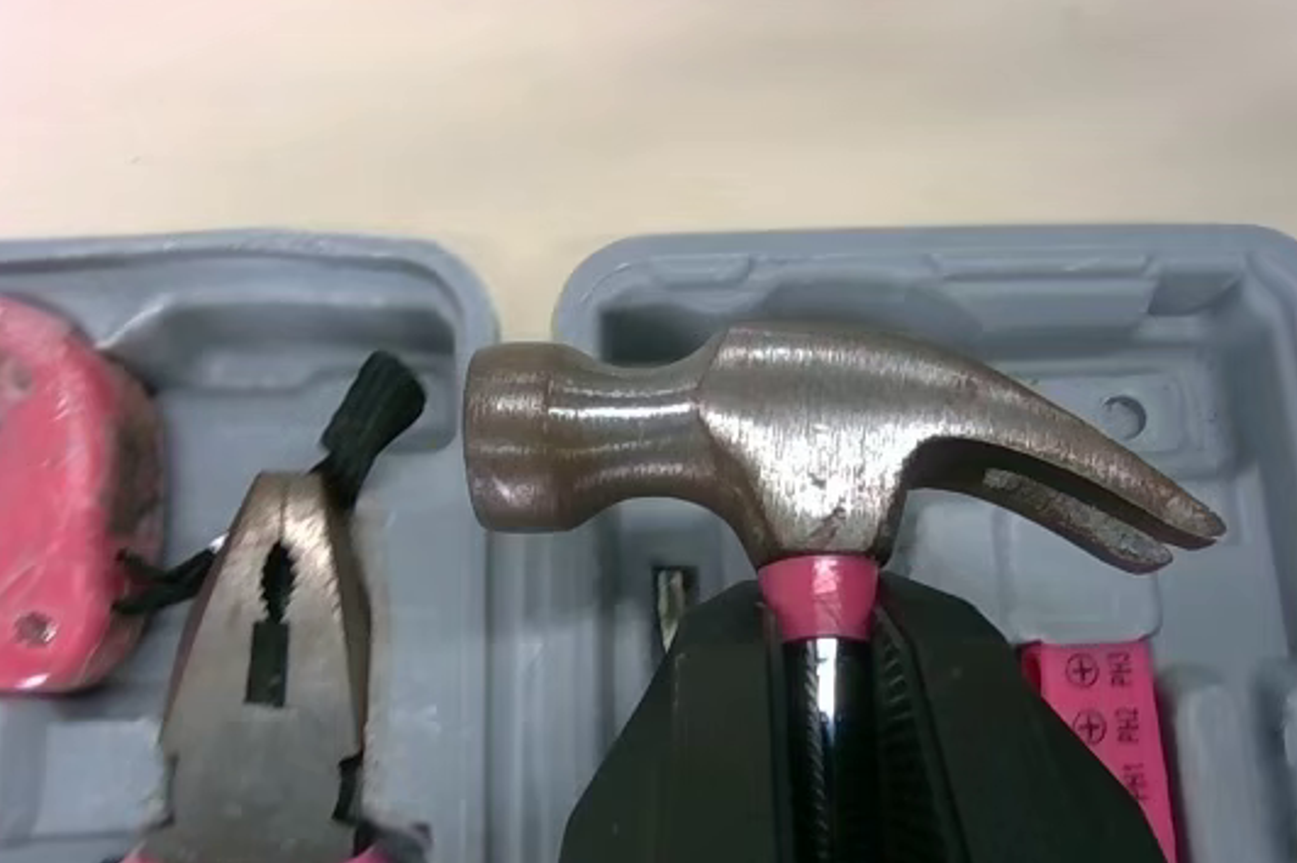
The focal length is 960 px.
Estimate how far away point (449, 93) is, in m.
0.18
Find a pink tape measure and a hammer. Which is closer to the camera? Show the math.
Pink tape measure: pixel (40, 527), depth ≈ 13.6 cm
Hammer: pixel (798, 442), depth ≈ 9.5 cm
Depths: 9.5 < 13.6
Closer: hammer
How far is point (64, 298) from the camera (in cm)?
15.1
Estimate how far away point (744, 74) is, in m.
0.18
